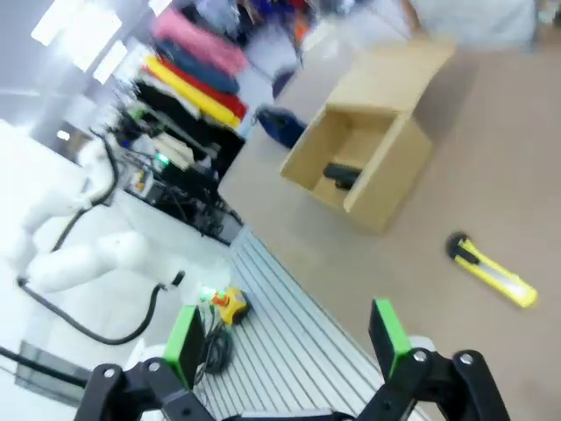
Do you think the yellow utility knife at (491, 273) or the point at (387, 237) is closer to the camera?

It looks like the yellow utility knife at (491, 273) is nearer.

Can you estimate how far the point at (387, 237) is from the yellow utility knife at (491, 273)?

My estimate is 18.2 centimetres.

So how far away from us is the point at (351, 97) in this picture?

Around 56.8 centimetres.

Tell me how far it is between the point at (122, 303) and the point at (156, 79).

Looks like 137.5 centimetres.

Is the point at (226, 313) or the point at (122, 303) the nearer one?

The point at (226, 313), I think.

